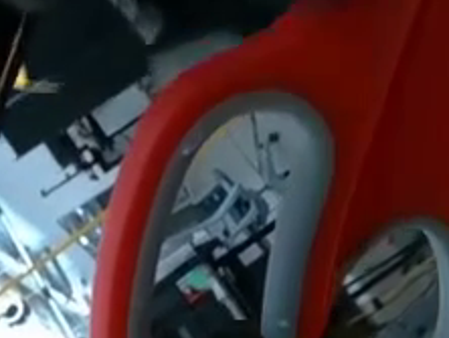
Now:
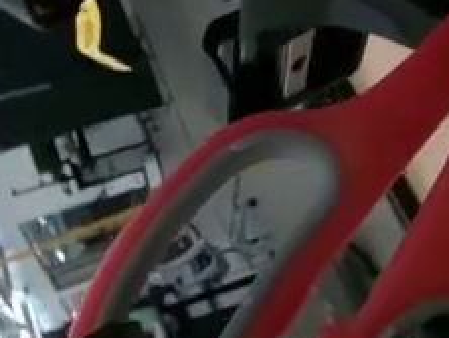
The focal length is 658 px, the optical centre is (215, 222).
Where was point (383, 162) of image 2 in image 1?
moved
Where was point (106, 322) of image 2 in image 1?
on the gripper
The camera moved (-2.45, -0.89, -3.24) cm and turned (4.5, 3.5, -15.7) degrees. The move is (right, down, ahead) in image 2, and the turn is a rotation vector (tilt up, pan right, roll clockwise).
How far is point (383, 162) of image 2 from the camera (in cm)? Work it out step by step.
Match in image 1: it moved, so can't triangulate
Depth by eye: about 11.4 cm
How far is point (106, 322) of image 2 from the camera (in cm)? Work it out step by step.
Match in image 1: it moves with the camera, so can't triangulate
Depth by eye: about 10.5 cm
